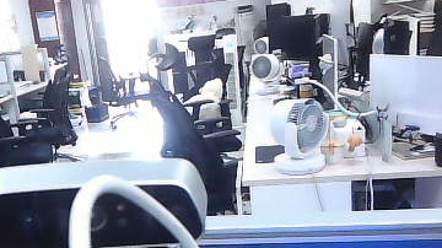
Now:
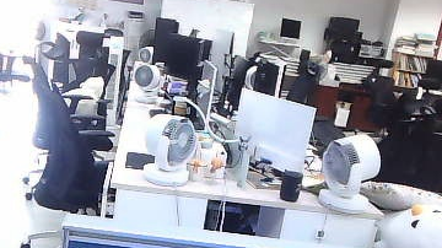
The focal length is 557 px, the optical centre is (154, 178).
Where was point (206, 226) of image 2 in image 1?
[355, 210]
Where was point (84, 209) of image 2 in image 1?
[221, 212]
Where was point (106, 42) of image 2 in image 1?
[218, 43]
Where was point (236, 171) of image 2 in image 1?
[379, 145]
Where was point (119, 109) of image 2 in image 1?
[244, 107]
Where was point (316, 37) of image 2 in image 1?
out of view
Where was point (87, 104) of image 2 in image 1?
[210, 108]
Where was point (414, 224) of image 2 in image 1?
out of view
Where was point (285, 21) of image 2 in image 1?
out of view
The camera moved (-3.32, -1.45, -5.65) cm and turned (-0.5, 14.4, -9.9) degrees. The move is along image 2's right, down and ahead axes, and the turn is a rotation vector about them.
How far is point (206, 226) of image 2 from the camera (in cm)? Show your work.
In image 1: (355, 210)
Lens distortion: small
Corrected for the turn = (355, 210) rotated by (0.5, -14.4, 9.9) degrees = (200, 224)
Parallax in x = 200 − 206 = -6 px, too small to triangulate
Depth ≈ 237.2 cm
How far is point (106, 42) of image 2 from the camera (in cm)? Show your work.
In image 1: (218, 43)
Lens distortion: small
Corrected for the turn = (218, 43) rotated by (0.5, -14.4, 9.9) degrees = (101, 39)
Parallax in x = 101 − 106 = -5 px, too small to triangulate
Depth ≈ 497.5 cm
